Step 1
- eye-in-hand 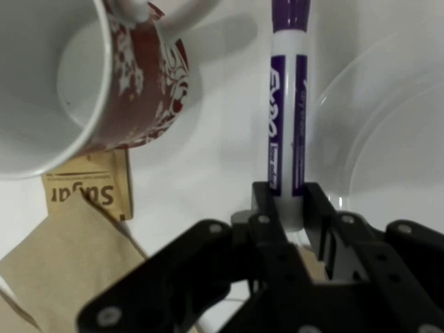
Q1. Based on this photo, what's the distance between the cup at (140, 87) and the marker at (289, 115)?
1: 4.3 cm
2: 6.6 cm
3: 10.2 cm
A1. 2

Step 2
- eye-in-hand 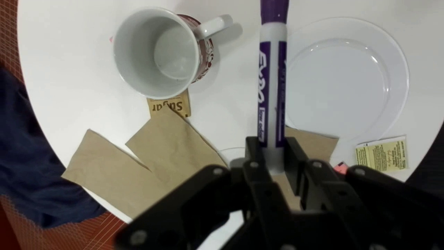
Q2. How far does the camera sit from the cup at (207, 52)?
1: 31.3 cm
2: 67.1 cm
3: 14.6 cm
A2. 1

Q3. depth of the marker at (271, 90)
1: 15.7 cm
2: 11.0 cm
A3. 1

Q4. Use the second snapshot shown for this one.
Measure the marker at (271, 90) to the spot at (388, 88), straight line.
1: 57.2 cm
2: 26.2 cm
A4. 2

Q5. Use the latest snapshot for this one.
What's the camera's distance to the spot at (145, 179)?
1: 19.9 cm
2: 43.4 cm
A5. 2

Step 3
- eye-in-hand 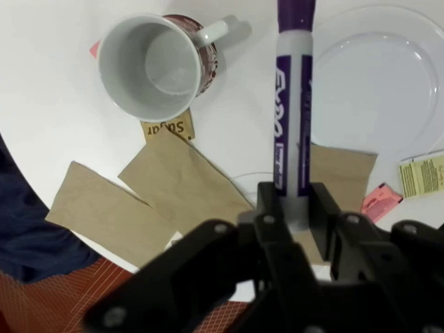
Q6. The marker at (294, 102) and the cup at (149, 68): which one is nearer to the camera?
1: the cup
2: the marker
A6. 2

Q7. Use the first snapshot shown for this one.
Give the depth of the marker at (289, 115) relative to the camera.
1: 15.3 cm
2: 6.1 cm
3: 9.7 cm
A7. 1

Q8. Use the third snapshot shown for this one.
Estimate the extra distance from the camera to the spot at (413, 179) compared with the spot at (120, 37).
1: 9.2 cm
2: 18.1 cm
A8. 1

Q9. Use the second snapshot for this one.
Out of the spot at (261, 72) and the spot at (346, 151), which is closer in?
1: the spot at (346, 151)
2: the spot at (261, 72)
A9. 2

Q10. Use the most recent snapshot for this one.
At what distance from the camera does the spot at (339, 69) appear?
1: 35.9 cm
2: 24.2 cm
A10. 1

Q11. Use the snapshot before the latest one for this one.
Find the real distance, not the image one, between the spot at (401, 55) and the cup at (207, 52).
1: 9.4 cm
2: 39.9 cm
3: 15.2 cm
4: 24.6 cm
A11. 4

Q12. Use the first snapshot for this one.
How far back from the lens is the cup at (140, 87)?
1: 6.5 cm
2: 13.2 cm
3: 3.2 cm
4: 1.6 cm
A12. 2

